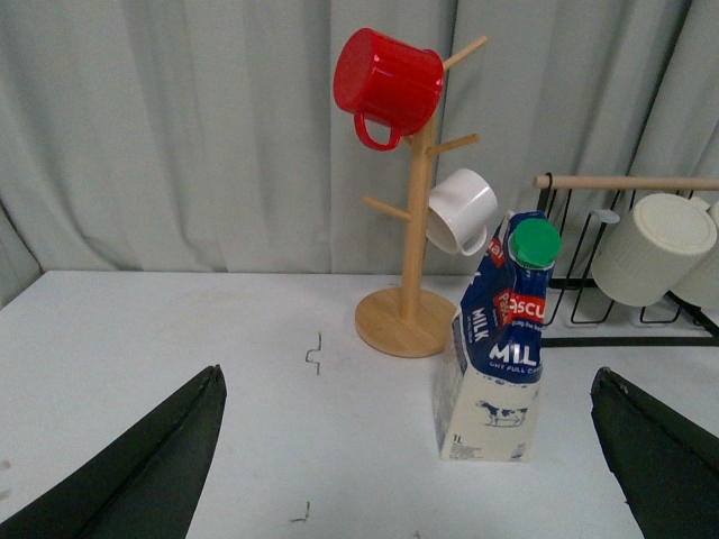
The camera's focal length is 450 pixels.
How far should I advance the hand so its fingertips are level with the milk? Answer in a sentence.
The axial distance from the jaws to the milk is 15.0 centimeters.
Could you work out how far sideways the hand must move to line up with the milk? Answer in a sentence.
The side-to-side move that centers the gripper on the milk is 8.2 centimeters to the right.
